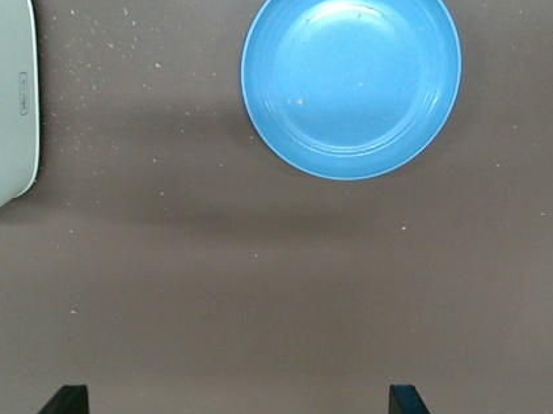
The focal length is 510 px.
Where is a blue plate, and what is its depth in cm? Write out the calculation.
Position in the image: (351, 56)
Edges: (241, 68), (460, 68)
Apparent size = 460 - 241 = 219 px
Actual size ~ 19.8 cm
Distance from the camera = focal length * actual size / apparent size = 510 * 19.8 / 219 = 46.1 cm
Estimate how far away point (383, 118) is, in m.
0.490
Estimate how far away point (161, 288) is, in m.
0.568
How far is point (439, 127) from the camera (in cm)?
47.3
